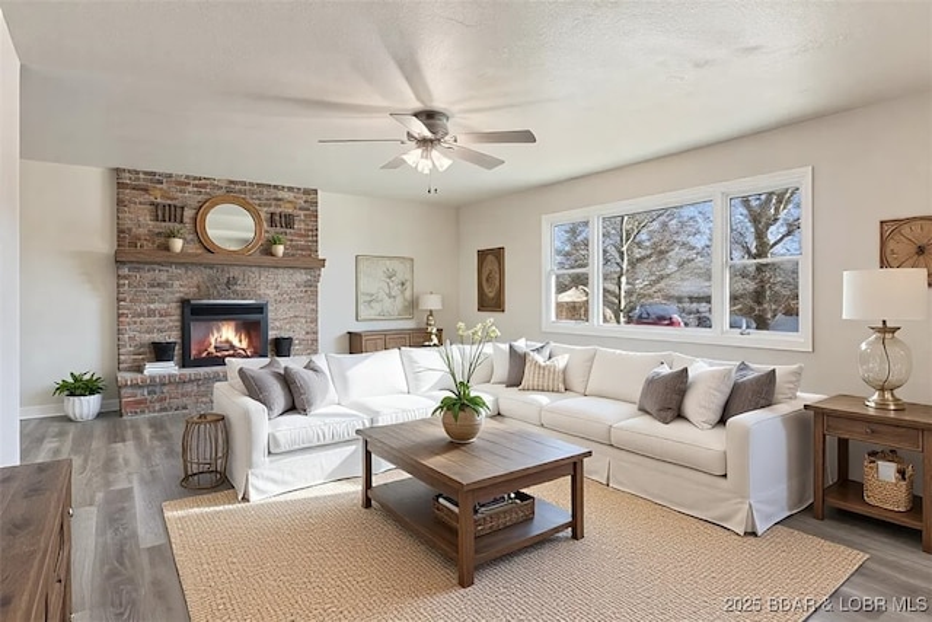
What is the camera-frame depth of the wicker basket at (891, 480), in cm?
296.7
